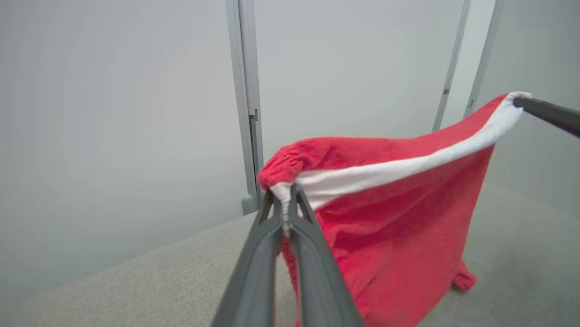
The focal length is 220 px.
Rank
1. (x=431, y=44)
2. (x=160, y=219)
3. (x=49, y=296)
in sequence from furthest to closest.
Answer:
1. (x=431, y=44)
2. (x=160, y=219)
3. (x=49, y=296)

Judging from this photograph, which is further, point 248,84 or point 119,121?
point 248,84

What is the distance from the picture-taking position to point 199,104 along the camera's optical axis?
0.545 m

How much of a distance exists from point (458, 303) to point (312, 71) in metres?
0.648

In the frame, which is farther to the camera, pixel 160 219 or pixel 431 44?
pixel 431 44

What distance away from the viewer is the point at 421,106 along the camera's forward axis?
103.1 cm

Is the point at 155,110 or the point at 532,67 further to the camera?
the point at 532,67

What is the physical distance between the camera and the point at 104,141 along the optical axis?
46.3 centimetres

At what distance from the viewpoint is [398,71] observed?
34.36 inches

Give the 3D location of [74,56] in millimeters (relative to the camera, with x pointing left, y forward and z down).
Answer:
(402, 390, -217)

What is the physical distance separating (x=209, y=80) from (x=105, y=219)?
415 mm

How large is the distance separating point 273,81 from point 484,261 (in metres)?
0.605

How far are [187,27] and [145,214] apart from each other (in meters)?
0.458

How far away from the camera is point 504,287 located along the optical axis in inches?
11.14

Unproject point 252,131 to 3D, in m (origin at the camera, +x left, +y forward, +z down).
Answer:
(0.114, 0.662, -0.122)

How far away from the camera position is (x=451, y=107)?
957 millimetres

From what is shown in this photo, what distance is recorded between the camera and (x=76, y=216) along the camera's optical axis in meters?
0.480

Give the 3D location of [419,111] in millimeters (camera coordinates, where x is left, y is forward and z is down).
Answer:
(-606, 1043, -292)

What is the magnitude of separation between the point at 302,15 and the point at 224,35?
0.232m

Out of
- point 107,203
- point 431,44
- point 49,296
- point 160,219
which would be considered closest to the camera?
point 49,296

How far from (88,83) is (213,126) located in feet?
0.851

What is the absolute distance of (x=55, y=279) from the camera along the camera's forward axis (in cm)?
49.1

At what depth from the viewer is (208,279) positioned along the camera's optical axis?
0.300m
